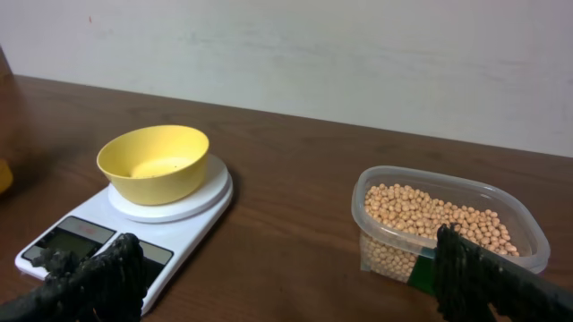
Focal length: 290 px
distance camera pixel (307,281)
(a) 28.2 centimeters
(b) 41.1 centimeters
Answer: a
Which is nearer to the camera, would you say: pixel (534,268) or pixel (347,106)?
(a) pixel (534,268)
(b) pixel (347,106)
Answer: a
Find the depth of pixel (212,109).
(a) 180.4 centimeters
(b) 66.0 centimeters
(c) 109.1 centimeters
Answer: b
How far back from the lens is pixel (160,37)?
(a) 44.5 centimeters
(b) 63.7 centimeters
(c) 91.3 centimeters
Answer: b
What is the depth value of pixel (60,20)?
(a) 17.0 centimeters
(b) 34.5 centimeters
(c) 69.9 centimeters
Answer: c
